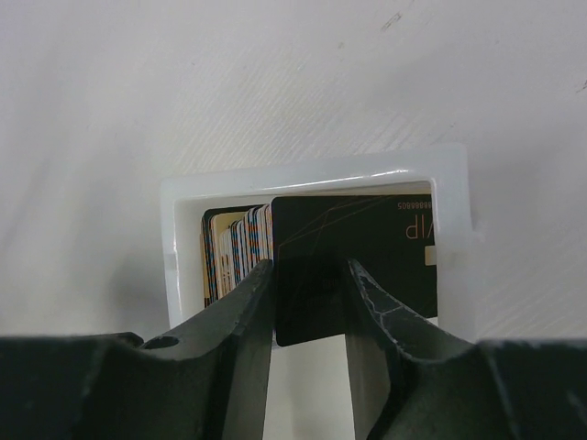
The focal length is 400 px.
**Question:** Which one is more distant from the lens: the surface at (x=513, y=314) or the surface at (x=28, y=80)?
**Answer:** The surface at (x=28, y=80) lies farther out.

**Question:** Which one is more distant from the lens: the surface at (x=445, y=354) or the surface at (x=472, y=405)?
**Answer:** The surface at (x=445, y=354) lies farther out.

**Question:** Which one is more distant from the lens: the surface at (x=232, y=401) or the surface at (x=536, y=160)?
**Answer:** The surface at (x=536, y=160) lies farther out.

